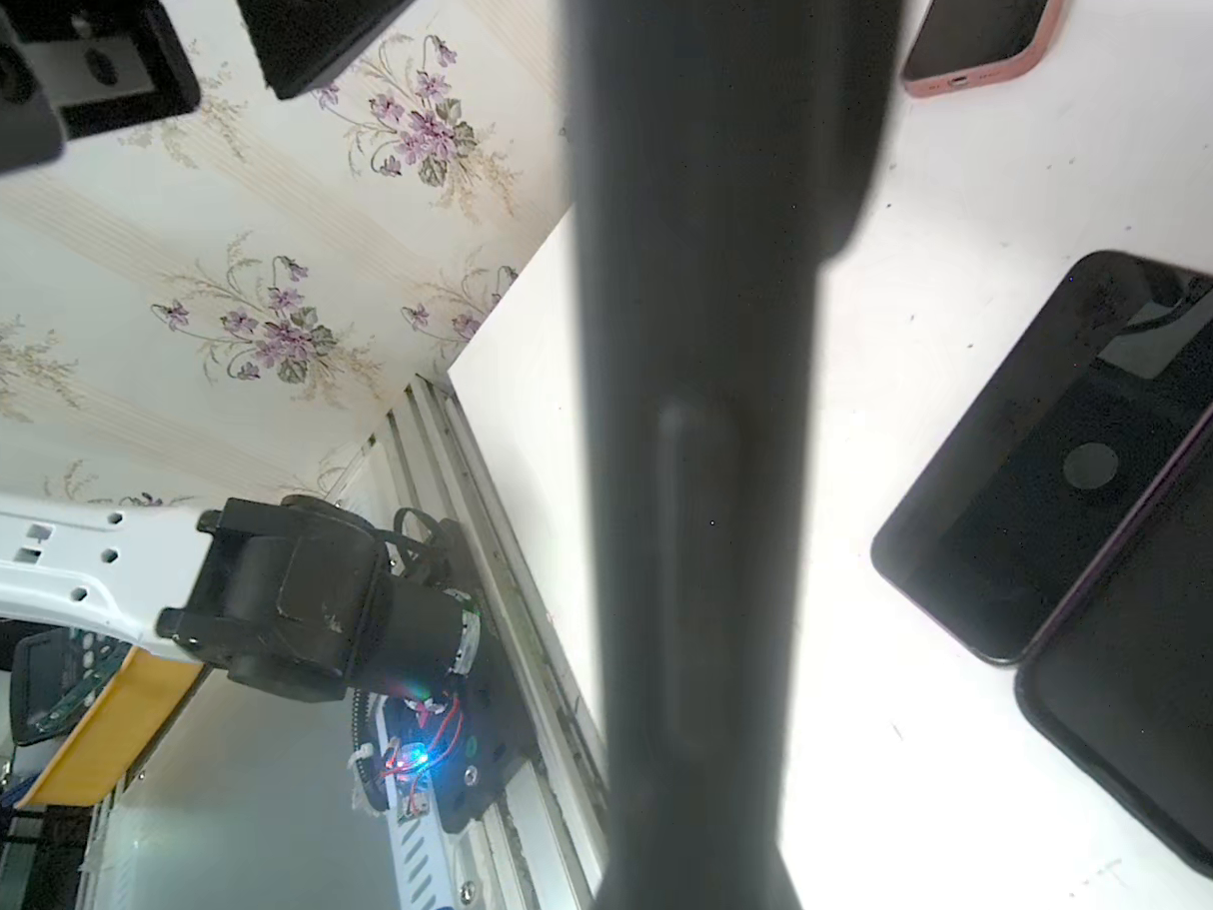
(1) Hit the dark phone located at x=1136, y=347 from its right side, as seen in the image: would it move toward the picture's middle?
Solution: Yes.
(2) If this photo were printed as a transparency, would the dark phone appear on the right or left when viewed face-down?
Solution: Left.
